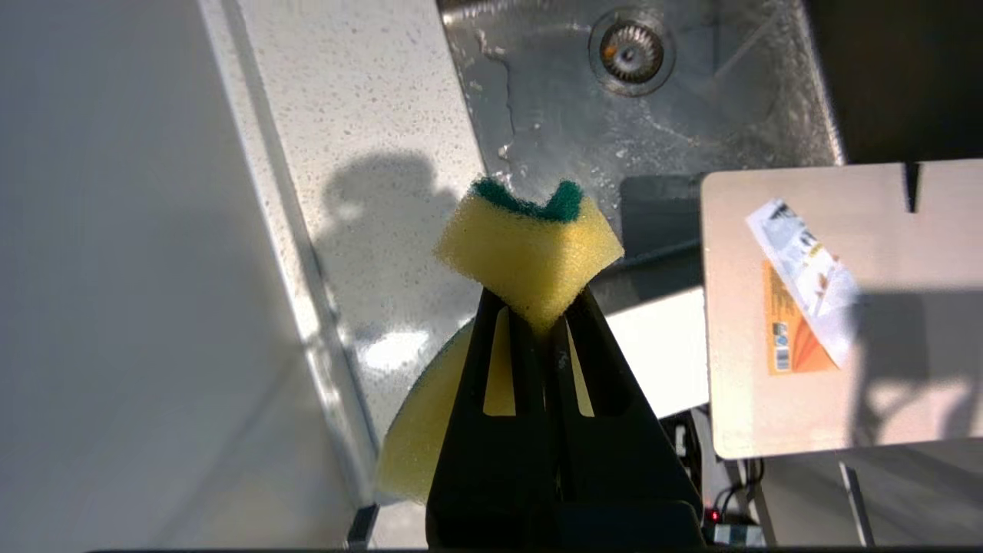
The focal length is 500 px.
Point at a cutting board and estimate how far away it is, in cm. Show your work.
Pixel: (884, 362)
Edges: (840, 168), (854, 446)
Span in the image = sqrt((854 - 840)**2 + (446 - 168)**2) = 278 px
Real span ~ 24.6 cm
Distance from the camera = focal length * real span / span in the image = 500 * 24.6 / 278 = 44.2 cm
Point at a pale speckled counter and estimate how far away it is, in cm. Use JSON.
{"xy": [369, 115], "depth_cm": 39.7}
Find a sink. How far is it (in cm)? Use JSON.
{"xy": [775, 115], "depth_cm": 65.8}
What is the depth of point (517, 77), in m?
0.634
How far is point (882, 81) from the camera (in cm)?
55.4
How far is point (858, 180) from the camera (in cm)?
43.4
